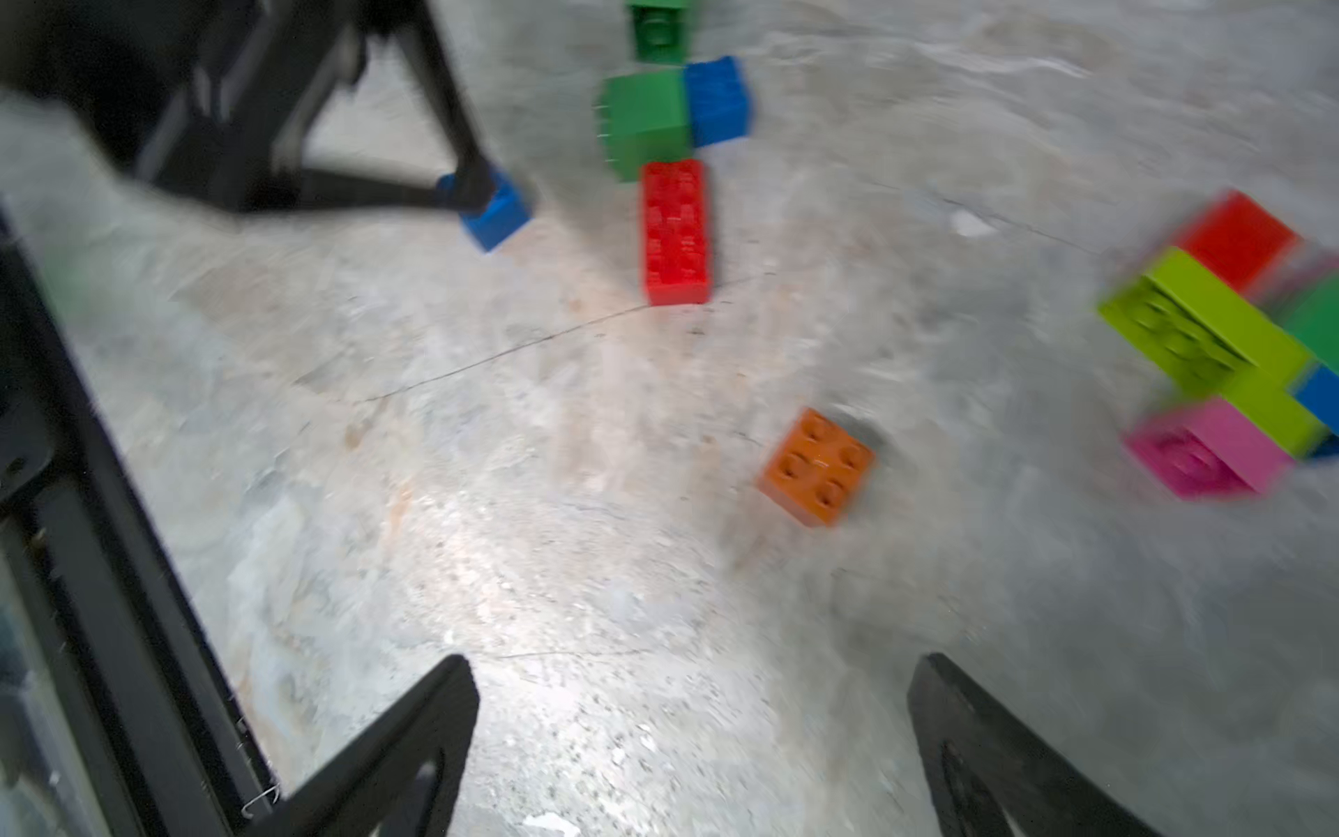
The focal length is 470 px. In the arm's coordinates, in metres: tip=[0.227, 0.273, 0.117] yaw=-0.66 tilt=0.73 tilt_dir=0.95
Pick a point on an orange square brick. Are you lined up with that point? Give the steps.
Orange square brick: pixel (820, 463)
Going straight down, the gripper lands at: (693, 614)
Error right in the picture ≈ 0.050 m
Error up in the picture ≈ 0.055 m
Picture right, in the arm's axes = (cos(yaw), sin(yaw)) = (cos(-0.66), sin(-0.66)) = (0.790, -0.613)
Picture up, in the arm's axes = (-sin(yaw), cos(yaw)) = (0.613, 0.790)
Move = error right * picture right + error up * picture up = 0.050 * (0.790, -0.613) + 0.055 * (0.613, 0.790) = (0.073, 0.013) m
Goal = tip + move = (0.227, 0.273) + (0.073, 0.013) = (0.300, 0.286) m
Length of the move = sqrt(0.073^2 + 0.013^2) = 0.074 m
Lined up (within 0.02 m)? 0.074 >= 0.02, so no
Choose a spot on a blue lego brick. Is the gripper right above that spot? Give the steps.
Blue lego brick: pixel (718, 97)
Going straight down, the gripper lands at: (693, 614)
Error right in the picture ≈ 0.013 m
Error up in the picture ≈ 0.237 m
Picture right, in the arm's axes = (cos(yaw), sin(yaw)) = (cos(-0.66), sin(-0.66)) = (0.790, -0.613)
Picture up, in the arm's axes = (-sin(yaw), cos(yaw)) = (0.613, 0.790)
Move = error right * picture right + error up * picture up = 0.013 * (0.790, -0.613) + 0.237 * (0.613, 0.790) = (0.156, 0.179) m
Goal = tip + move = (0.227, 0.273) + (0.156, 0.179) = (0.383, 0.452) m
Length of the move = sqrt(0.156^2 + 0.179^2) = 0.237 m
Lined up (within 0.02 m)? 0.237 >= 0.02, so no
